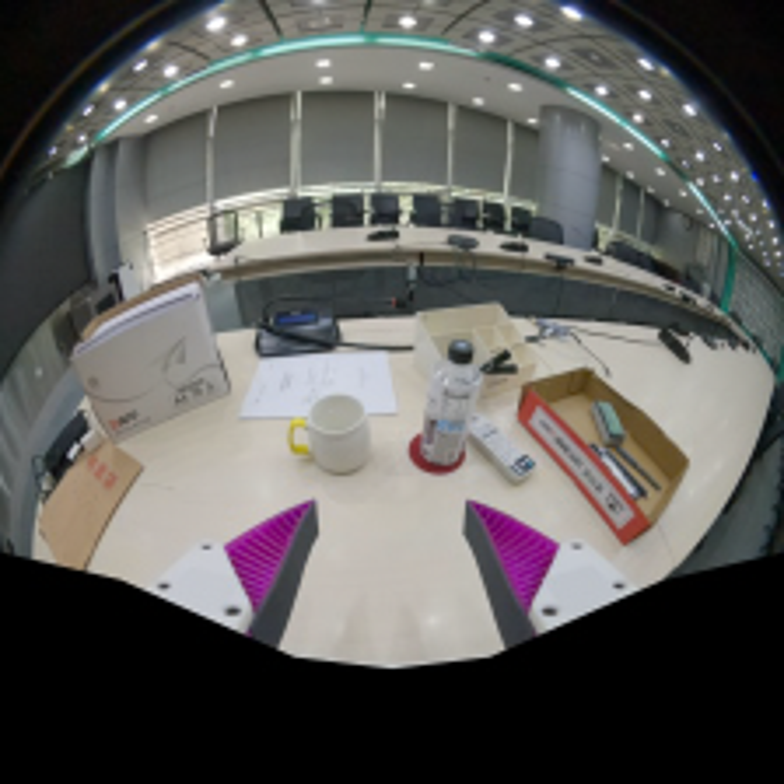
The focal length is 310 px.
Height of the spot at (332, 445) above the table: 63mm.
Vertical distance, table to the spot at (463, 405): 125mm.
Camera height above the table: 369mm.
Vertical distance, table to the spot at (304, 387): 0mm.
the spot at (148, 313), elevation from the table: 222mm.
